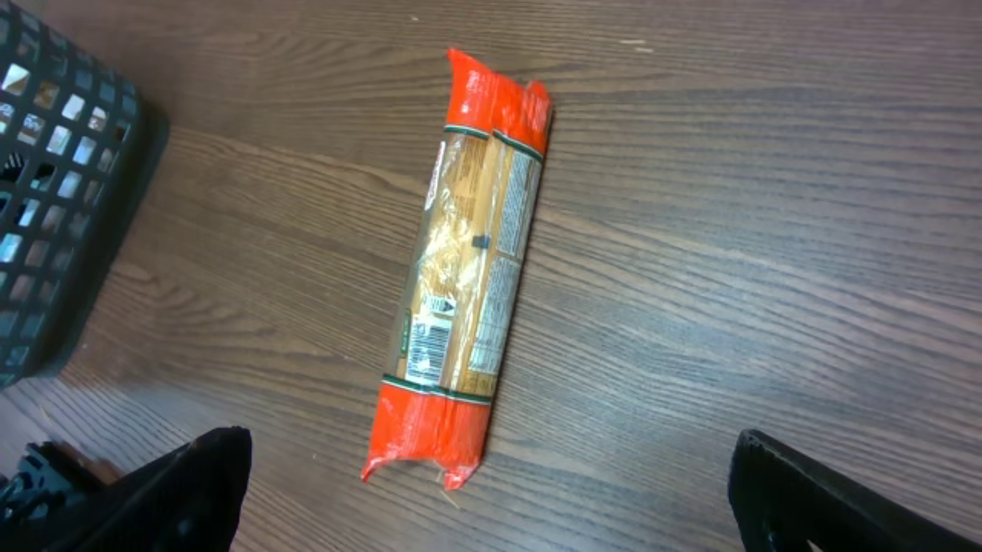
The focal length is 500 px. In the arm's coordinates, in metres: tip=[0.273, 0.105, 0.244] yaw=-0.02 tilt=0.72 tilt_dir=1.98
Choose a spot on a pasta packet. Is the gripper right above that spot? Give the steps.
Pasta packet: at (465, 270)
Going straight down, the gripper lands at: (619, 406)
Error right in the picture: about -0.093 m
Error up in the picture: about 0.089 m
Picture right, in the arm's axes = (cos(yaw), sin(yaw)) = (cos(-0.02), sin(-0.02)) = (1.000, -0.020)
Picture up, in the arm's axes = (-sin(yaw), cos(yaw)) = (0.020, 1.000)
Move = error right * picture right + error up * picture up = -0.093 * (1.000, -0.020) + 0.089 * (0.020, 1.000) = (-0.091, 0.091) m
New position = tip + move = (0.273, 0.105) + (-0.091, 0.091) = (0.182, 0.196) m
Length of the move = sqrt((-0.091)^2 + 0.091^2) = 0.129 m
Lined up (within 0.02 m)? 0.129 >= 0.02, so no
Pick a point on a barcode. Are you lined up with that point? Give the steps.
Barcode: at (431, 330)
Going straight down, the gripper lands at: (619, 406)
Error right in the picture: about -0.113 m
Error up in the picture: about 0.049 m
Picture right, in the arm's axes = (cos(yaw), sin(yaw)) = (cos(-0.02), sin(-0.02)) = (1.000, -0.020)
Picture up, in the arm's axes = (-sin(yaw), cos(yaw)) = (0.020, 1.000)
Move = error right * picture right + error up * picture up = -0.113 * (1.000, -0.020) + 0.049 * (0.020, 1.000) = (-0.112, 0.051) m
New position = tip + move = (0.273, 0.105) + (-0.112, 0.051) = (0.161, 0.156) m
Length of the move = sqrt((-0.112)^2 + 0.051^2) = 0.123 m
Lined up (within 0.02 m)? 0.123 >= 0.02, so no
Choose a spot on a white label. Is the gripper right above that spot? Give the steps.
White label: at (507, 269)
Going straight down, the gripper lands at: (619, 406)
Error right in the picture: about -0.072 m
Error up in the picture: about 0.095 m
Picture right, in the arm's axes = (cos(yaw), sin(yaw)) = (cos(-0.02), sin(-0.02)) = (1.000, -0.020)
Picture up, in the arm's axes = (-sin(yaw), cos(yaw)) = (0.020, 1.000)
Move = error right * picture right + error up * picture up = -0.072 * (1.000, -0.020) + 0.095 * (0.020, 1.000) = (-0.070, 0.096) m
New position = tip + move = (0.273, 0.105) + (-0.070, 0.096) = (0.203, 0.201) m
Length of the move = sqrt((-0.070)^2 + 0.096^2) = 0.119 m
Lined up (within 0.02 m)? 0.119 >= 0.02, so no
